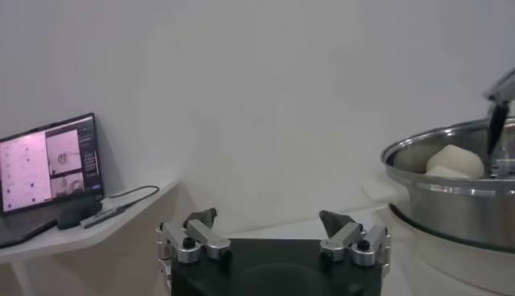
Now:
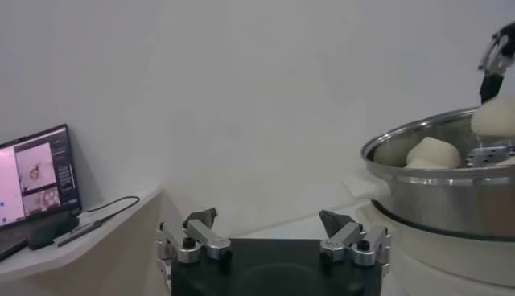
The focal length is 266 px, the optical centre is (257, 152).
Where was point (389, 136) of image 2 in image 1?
[410, 141]
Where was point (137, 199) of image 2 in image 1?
[156, 188]
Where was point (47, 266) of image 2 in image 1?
[74, 246]
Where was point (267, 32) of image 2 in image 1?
[292, 31]
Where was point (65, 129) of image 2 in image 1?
[92, 117]
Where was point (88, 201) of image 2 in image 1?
[110, 187]
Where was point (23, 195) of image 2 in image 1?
[51, 177]
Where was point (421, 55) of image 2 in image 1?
[448, 60]
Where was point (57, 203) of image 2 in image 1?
[81, 188]
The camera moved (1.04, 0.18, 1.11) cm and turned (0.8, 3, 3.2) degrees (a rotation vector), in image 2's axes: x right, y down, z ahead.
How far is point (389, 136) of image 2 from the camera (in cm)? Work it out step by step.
Same point in image 1: (410, 141)
Lens distortion: small
Corrected for the turn = (410, 141) rotated by (-0.8, -3, -3.2) degrees = (391, 137)
Disparity in x = 391 − 389 = 2 px, too small to triangulate
Estimated depth ≈ 46.5 cm
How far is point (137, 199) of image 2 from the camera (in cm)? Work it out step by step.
Same point in image 1: (156, 188)
Lens distortion: small
Corrected for the turn = (156, 188) rotated by (-0.8, -3, -3.2) degrees = (142, 199)
Disparity in x = 142 − 137 = 5 px, too small to triangulate
Estimated depth ≈ 64.4 cm
